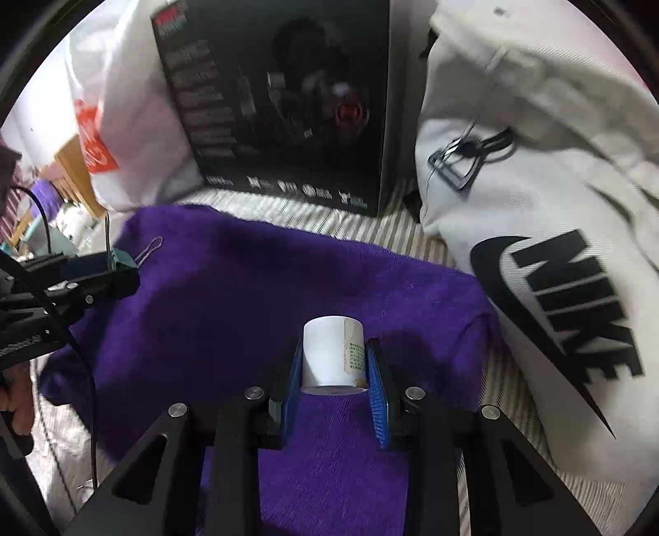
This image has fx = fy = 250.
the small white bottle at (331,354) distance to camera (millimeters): 100
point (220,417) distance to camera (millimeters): 60
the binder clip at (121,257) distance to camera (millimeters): 126
